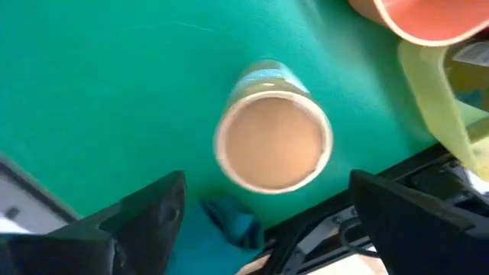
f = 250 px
Q: What distance lies between the shallow orange plastic bin at (432, 22) and the tips of the gripper (cm)?
A: 14.0 centimetres.
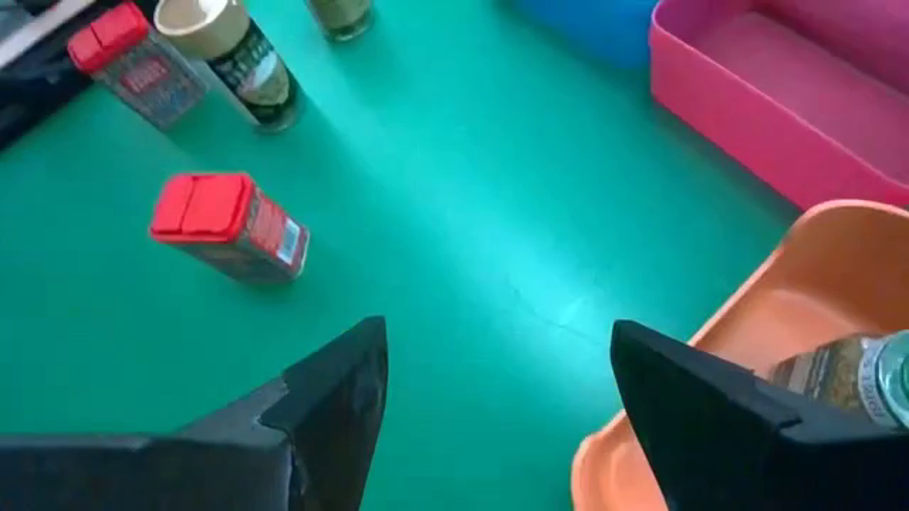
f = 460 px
Q: What distance lies between the shallow orange plastic bin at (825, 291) and the tips of the gripper (cm)?
A: 25.2 centimetres.
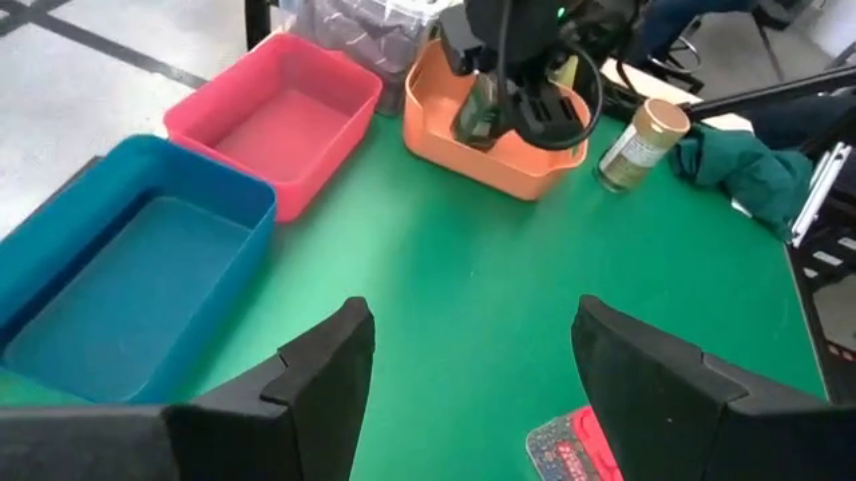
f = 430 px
Q: What distance lies between the orange bin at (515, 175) and the tips of the gripper (cm)?
A: 38.5 centimetres.
